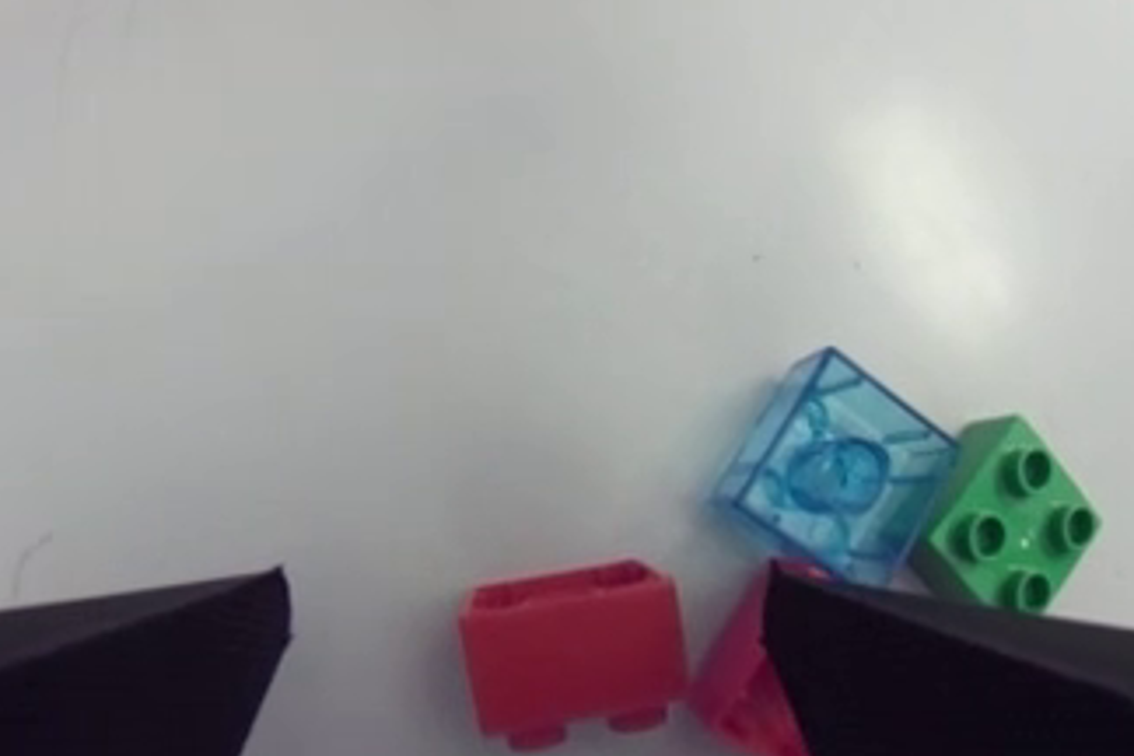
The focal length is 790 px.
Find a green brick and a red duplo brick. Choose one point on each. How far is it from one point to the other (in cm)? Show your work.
Green brick: at (1013, 530), depth ≈ 12.4 cm
Red duplo brick: at (575, 656), depth ≈ 11.0 cm
Difference in the image plane ≈ 8.3 cm
Depth difference = 12.4 - 11.0 = 1.4 cm
Straight-line distance = sqrt(difference in the image plane^2 + depth difference^2) = sqrt(8.3^2 + 1.4^2) = 8.4 cm
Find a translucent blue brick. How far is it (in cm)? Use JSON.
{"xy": [831, 477], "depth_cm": 12.4}
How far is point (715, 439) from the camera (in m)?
0.145
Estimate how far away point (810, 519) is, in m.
0.123
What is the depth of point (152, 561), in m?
0.140
